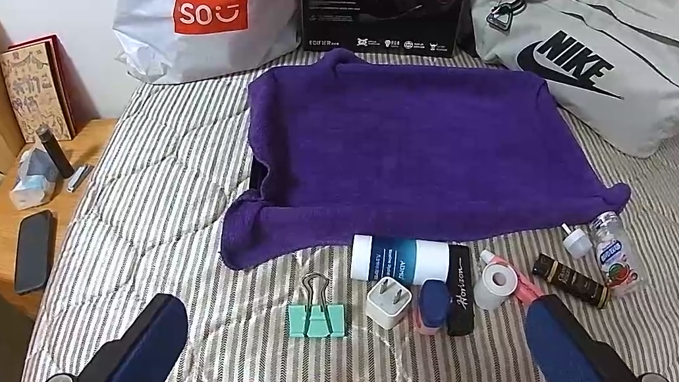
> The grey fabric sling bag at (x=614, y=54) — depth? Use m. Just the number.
0.389
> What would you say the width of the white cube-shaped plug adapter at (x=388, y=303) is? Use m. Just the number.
0.036
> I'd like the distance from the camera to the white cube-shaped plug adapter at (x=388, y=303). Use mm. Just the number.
283
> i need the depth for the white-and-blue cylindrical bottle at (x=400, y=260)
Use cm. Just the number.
30.1
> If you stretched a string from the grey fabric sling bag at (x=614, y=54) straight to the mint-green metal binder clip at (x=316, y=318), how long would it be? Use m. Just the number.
0.429
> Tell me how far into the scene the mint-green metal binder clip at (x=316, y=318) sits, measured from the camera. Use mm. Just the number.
289
